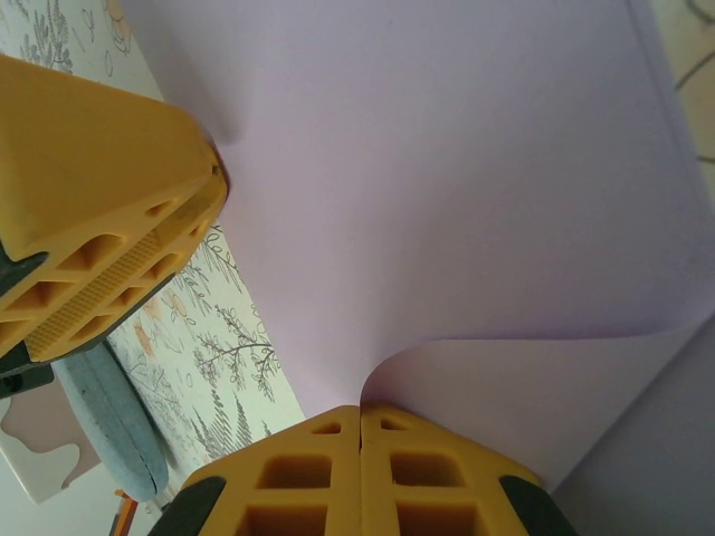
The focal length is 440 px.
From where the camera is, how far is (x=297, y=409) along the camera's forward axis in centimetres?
12.8

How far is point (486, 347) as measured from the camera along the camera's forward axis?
0.068 meters

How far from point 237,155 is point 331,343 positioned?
4.7 centimetres

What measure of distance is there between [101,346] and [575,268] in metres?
0.351

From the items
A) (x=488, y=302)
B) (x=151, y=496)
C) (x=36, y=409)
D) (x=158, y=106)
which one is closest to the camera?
(x=488, y=302)

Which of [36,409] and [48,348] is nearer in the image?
[48,348]

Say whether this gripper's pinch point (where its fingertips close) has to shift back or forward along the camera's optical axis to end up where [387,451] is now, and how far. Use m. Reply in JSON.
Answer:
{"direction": "back", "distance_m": 0.023}

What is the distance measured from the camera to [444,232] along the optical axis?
0.214 ft

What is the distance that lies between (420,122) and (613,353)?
0.127ft

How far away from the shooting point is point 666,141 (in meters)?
0.042

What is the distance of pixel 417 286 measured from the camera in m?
0.074

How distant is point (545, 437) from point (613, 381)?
0.016m

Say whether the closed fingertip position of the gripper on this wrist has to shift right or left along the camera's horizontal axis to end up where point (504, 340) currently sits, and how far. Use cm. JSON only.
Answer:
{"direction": "right", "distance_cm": 2.1}

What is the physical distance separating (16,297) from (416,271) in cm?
6.6

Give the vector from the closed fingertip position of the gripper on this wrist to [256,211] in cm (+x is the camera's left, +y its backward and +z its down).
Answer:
(2.4, -0.8, -4.7)

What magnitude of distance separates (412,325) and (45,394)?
421mm

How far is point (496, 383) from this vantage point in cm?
6.8

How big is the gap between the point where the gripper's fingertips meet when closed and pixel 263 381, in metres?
0.054

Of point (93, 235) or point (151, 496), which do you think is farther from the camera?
point (151, 496)

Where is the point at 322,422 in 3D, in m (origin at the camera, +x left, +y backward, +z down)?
(0.007, -0.082, 0.029)

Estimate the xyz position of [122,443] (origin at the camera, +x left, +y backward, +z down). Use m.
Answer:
(0.161, -0.298, 0.121)

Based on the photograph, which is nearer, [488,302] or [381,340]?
[488,302]

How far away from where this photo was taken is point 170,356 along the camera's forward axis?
0.691 feet

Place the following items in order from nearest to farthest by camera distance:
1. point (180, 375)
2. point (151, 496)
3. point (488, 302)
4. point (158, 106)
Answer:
1. point (488, 302)
2. point (158, 106)
3. point (180, 375)
4. point (151, 496)

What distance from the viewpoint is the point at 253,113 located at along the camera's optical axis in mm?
88

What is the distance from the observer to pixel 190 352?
7.22 inches

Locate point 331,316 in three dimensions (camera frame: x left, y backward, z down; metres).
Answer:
(0.006, -0.096, 0.011)
